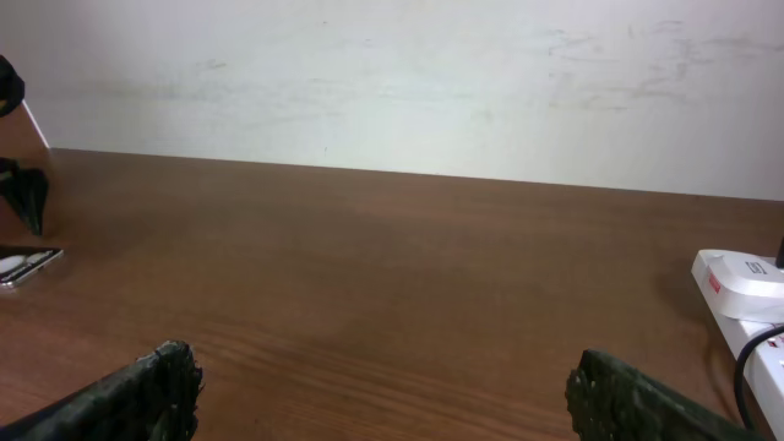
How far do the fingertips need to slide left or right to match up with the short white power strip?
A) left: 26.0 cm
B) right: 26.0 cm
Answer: B)
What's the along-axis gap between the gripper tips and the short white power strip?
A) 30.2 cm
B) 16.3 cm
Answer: B)
